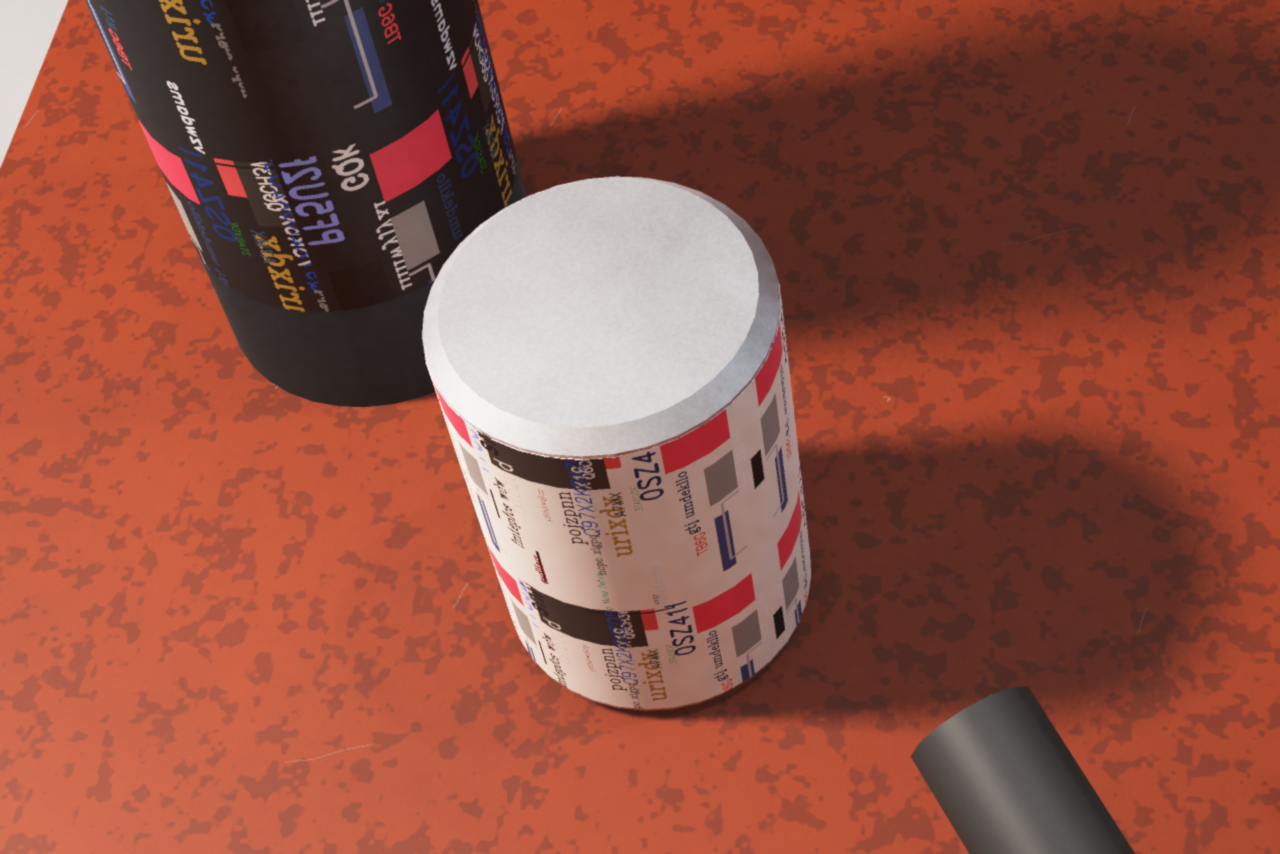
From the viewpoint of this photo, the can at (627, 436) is 408 millimetres away.
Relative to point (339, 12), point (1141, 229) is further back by 106 millimetres.
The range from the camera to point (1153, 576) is 499 millimetres.
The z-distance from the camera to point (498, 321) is 427 millimetres.
